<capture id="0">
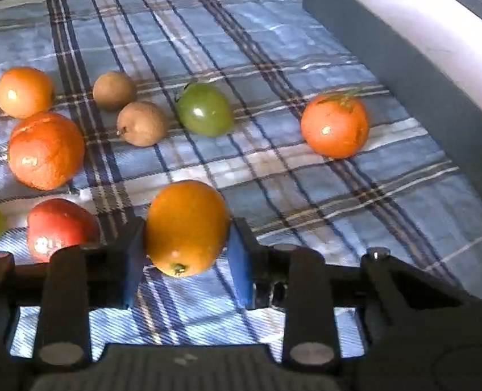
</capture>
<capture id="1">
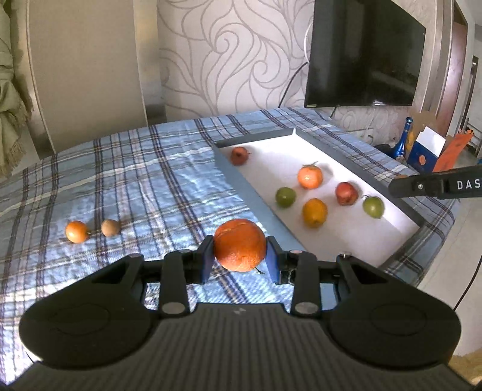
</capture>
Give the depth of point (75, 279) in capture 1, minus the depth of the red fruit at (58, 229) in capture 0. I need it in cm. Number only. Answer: 4.5
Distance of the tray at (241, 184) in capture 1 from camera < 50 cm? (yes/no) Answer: Yes
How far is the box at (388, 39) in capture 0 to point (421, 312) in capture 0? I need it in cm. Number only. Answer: 24.4
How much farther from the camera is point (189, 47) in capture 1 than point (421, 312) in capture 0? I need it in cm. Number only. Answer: 44.8
